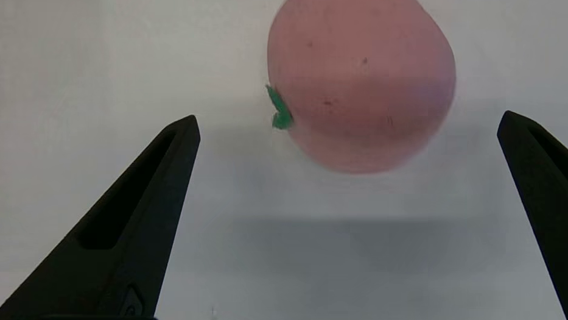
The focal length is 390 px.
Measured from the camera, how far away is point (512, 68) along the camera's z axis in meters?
0.167

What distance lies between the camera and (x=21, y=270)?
0.185 m

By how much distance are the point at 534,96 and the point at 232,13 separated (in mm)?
140

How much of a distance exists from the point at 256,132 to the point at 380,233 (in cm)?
7.2

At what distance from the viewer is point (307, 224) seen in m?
0.178

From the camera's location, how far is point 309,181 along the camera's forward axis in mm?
175

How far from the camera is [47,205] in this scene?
0.596 feet

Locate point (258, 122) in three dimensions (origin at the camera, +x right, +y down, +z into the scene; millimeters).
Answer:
(-11, -16, 173)

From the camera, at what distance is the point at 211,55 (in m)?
0.172

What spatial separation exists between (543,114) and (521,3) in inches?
2.00

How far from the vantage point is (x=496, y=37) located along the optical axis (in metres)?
0.166

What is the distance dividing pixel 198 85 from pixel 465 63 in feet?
0.388

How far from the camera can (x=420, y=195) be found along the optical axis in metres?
0.174

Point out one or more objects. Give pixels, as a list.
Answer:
- peach [361, 70]

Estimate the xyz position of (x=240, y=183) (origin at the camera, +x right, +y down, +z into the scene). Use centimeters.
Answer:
(-1.9, 1.0, 17.8)
